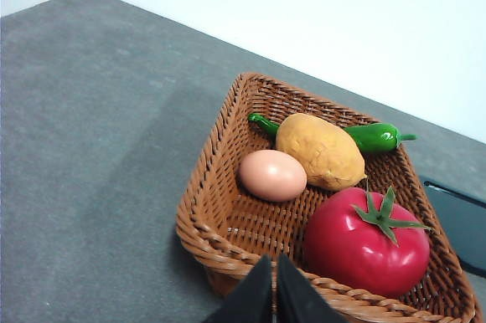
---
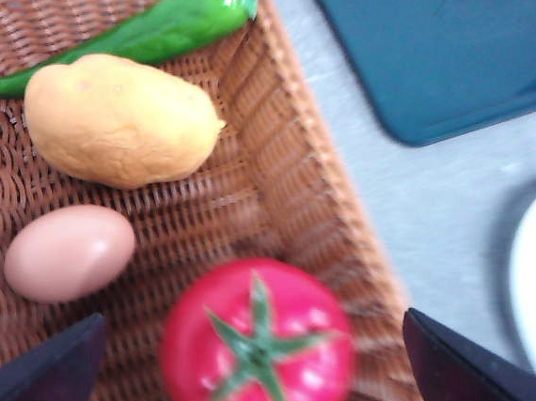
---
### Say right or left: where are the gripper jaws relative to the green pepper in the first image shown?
left

